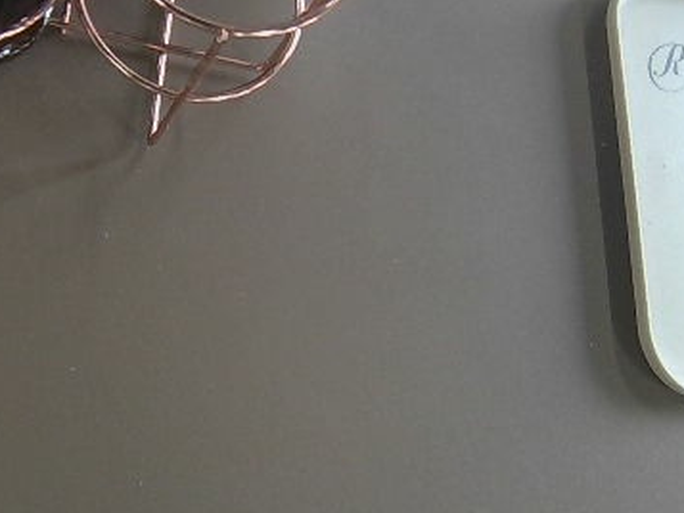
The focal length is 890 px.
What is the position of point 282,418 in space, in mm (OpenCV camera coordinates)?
(-25, 67, 371)

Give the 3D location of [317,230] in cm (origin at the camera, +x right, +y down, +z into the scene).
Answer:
(-1.1, -1.1, 39.2)

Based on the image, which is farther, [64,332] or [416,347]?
[416,347]

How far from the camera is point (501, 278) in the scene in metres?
0.425

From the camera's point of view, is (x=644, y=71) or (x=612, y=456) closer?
(x=612, y=456)

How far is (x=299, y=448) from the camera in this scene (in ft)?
1.219

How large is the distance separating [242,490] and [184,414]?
39 millimetres

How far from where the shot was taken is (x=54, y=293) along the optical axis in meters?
0.342

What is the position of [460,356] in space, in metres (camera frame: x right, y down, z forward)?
(0.053, 0.045, 0.409)

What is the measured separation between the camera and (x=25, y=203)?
1.124 feet

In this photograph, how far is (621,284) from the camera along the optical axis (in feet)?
1.481

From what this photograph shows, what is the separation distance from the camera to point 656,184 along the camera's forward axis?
468 millimetres

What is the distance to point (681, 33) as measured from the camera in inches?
19.35

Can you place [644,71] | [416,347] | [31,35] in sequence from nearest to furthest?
[31,35] → [416,347] → [644,71]

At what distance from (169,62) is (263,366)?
13.6 centimetres

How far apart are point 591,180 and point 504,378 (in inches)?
4.39

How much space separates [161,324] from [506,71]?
213 millimetres

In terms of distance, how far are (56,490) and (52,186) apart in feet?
0.390

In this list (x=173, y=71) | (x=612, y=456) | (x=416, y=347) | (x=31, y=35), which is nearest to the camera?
(x=31, y=35)

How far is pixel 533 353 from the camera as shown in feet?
1.393

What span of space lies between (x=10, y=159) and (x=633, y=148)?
29.9cm

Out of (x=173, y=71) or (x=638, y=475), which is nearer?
(x=173, y=71)

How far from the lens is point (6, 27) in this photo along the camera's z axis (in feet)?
0.983
